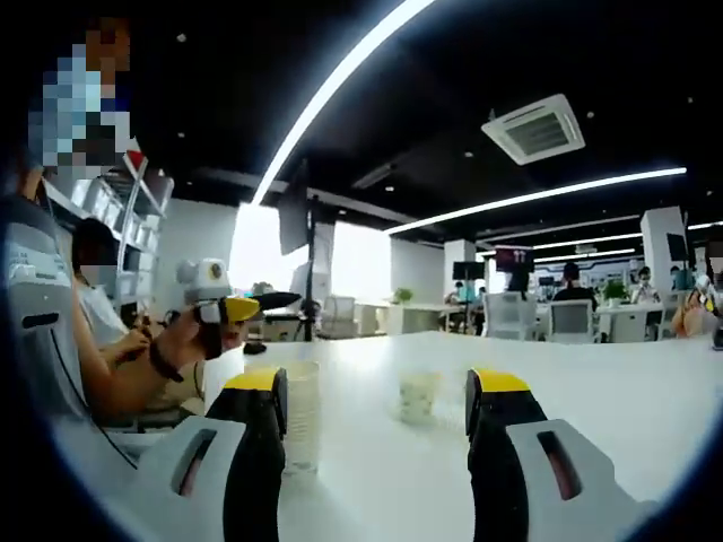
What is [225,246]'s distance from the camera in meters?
4.338

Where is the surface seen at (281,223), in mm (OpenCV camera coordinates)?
(-553, -244, 1369)

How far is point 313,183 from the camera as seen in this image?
412.8 centimetres

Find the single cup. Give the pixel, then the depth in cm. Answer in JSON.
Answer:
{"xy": [418, 396], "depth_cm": 33.0}

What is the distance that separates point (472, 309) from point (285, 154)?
13.023 feet

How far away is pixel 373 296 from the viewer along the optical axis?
20.446 feet

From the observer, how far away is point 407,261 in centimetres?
678.8

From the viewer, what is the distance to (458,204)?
4515 millimetres

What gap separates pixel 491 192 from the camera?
3.739 metres

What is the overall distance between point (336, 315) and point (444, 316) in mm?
2408

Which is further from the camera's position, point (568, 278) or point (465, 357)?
point (568, 278)

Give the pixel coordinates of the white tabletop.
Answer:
[611,395]

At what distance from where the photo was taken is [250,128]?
2.406 metres

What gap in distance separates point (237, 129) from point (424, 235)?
545.6cm

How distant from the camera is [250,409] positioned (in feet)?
0.219

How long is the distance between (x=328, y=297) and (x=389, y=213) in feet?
8.236

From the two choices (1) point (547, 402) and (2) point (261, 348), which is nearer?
(1) point (547, 402)

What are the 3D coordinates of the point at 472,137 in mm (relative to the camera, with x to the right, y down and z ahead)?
(1193, -1507, 2399)

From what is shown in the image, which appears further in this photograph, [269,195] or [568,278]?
[269,195]
